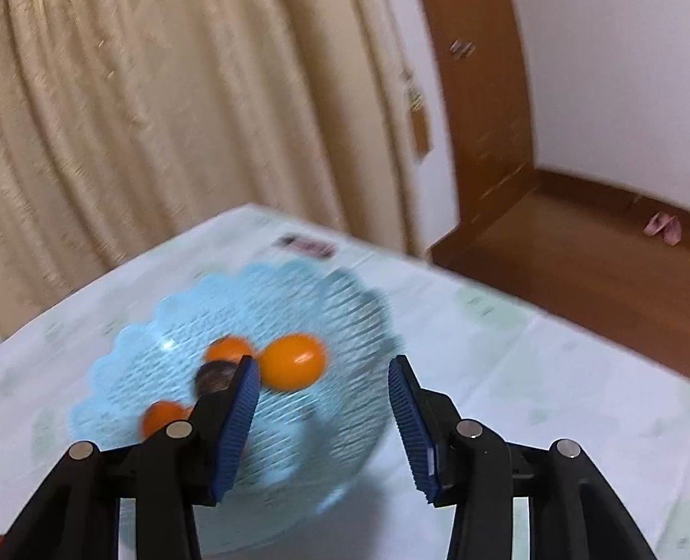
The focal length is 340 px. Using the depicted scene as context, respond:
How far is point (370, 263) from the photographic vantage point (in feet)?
1.076

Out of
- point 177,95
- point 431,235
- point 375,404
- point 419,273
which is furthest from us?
point 431,235

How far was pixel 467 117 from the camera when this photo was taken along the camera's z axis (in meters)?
1.357

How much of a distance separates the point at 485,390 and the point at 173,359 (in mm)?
222

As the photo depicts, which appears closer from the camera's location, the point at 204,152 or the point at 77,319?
the point at 77,319

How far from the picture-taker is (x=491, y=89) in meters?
1.433

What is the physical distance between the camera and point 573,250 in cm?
148.9

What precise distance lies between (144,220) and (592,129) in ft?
7.509

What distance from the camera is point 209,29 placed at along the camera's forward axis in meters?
0.547

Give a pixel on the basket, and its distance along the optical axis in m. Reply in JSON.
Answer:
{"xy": [191, 326], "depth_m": 0.250}

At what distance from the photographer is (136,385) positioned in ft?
0.683

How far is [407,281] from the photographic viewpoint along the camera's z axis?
11.44 inches

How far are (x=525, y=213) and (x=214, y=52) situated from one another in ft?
6.186

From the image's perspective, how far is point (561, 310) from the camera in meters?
1.205

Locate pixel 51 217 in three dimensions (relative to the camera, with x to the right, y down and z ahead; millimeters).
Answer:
(-617, -135, 518)

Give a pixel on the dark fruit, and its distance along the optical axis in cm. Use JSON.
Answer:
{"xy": [212, 377], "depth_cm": 18.9}

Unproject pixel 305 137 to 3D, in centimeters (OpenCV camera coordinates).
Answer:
(-9.2, -34.2, 77.1)

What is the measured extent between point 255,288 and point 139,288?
24.7 cm

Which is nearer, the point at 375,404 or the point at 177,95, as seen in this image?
the point at 375,404
